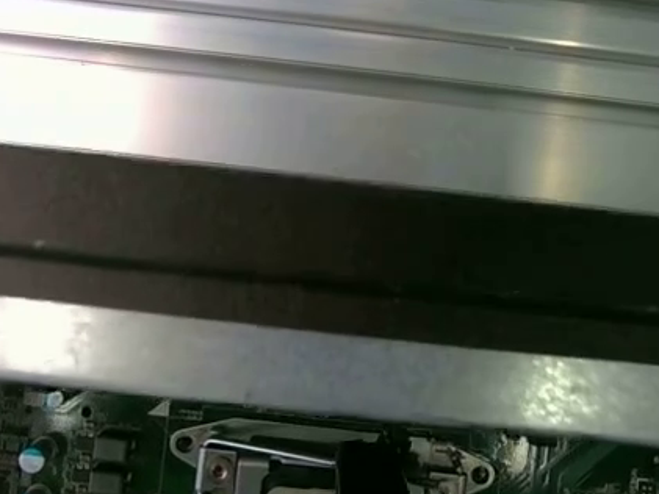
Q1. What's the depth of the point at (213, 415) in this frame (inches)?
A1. Approximately 7.9 in

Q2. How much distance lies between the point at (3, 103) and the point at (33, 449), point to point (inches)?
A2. Approximately 4.7 in

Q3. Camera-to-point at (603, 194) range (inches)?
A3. Approximately 8.9 in

